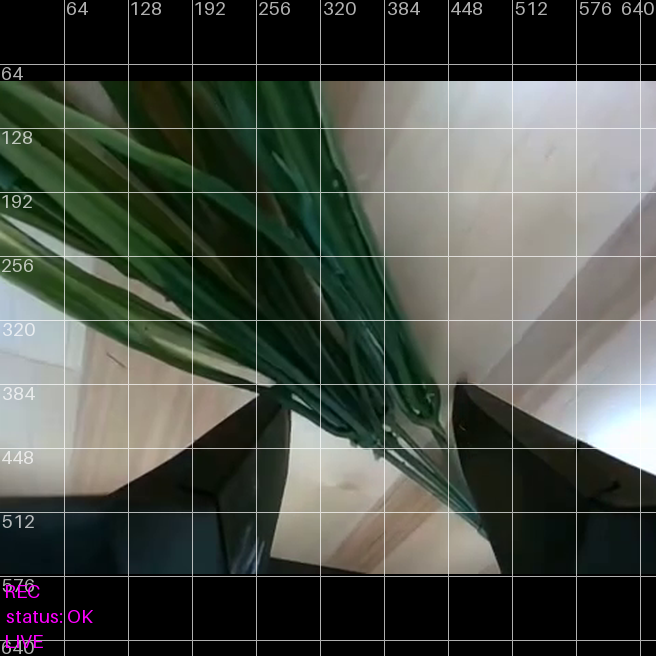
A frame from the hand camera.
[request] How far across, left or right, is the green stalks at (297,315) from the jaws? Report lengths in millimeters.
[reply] Left by 17 millimetres.
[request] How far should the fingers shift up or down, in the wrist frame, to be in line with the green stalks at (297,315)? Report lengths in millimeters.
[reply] Up by 28 millimetres.
